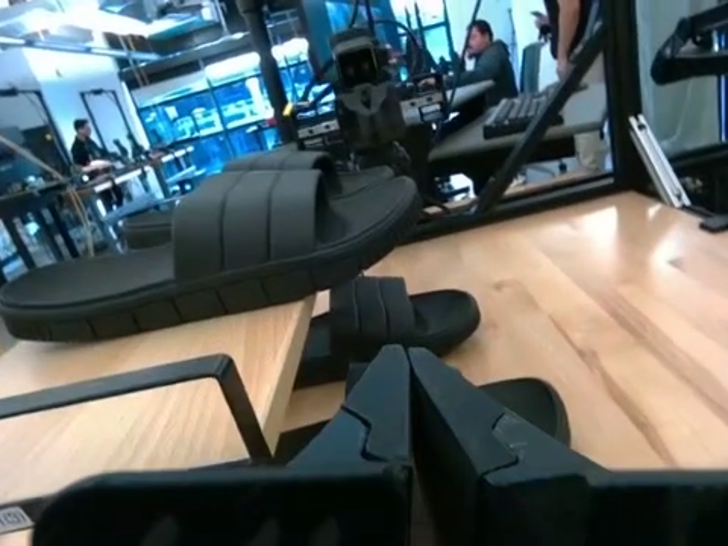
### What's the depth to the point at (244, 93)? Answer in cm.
about 429.3 cm

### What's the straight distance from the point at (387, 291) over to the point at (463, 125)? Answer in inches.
about 32.9 in

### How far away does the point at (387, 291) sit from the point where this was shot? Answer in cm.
about 48.3 cm

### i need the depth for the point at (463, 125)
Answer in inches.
about 47.1 in

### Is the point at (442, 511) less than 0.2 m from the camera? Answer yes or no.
yes

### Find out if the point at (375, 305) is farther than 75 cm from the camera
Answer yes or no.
no

